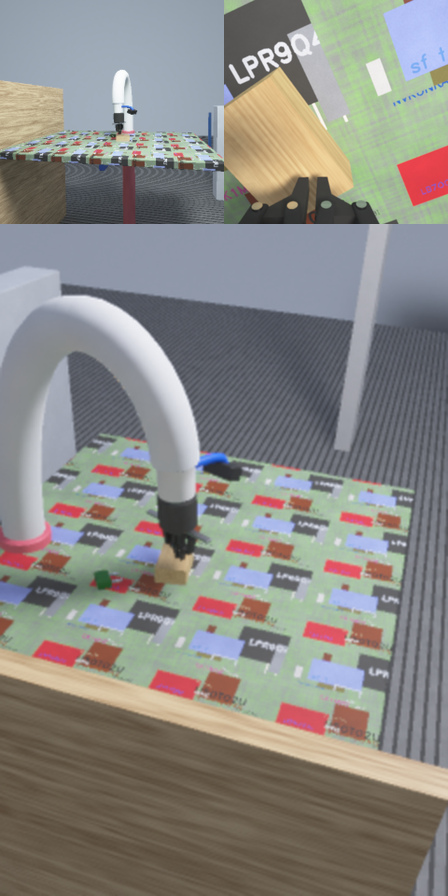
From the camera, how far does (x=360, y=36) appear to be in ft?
0.491

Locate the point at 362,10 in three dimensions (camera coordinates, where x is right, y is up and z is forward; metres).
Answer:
(0.014, 0.056, 0.145)

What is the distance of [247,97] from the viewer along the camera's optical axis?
0.129m

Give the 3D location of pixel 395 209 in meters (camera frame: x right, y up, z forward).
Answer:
(0.044, -0.071, 0.191)

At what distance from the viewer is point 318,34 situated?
0.148m

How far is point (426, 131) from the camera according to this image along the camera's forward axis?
0.562 ft

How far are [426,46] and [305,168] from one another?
3.86 inches

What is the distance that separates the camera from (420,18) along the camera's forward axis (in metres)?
0.147

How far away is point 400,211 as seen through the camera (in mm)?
192

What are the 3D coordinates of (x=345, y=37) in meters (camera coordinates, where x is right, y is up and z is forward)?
(0.005, 0.042, 0.149)

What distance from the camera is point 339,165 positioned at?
0.148 meters

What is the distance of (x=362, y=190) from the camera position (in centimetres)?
18.5

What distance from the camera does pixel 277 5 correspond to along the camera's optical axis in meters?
0.142

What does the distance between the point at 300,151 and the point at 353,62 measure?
0.196 ft
